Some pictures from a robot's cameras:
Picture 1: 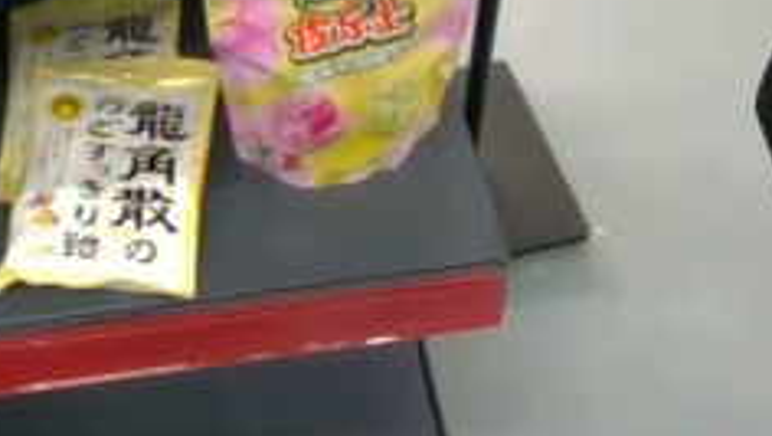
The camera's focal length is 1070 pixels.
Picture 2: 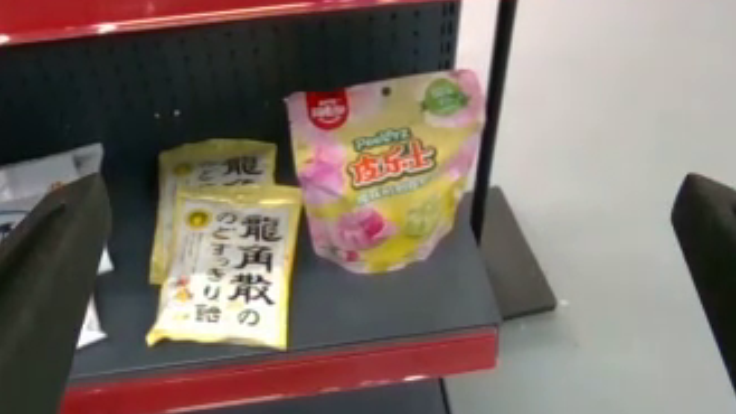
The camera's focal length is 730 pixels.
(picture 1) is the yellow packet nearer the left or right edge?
left
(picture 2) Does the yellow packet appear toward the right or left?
left
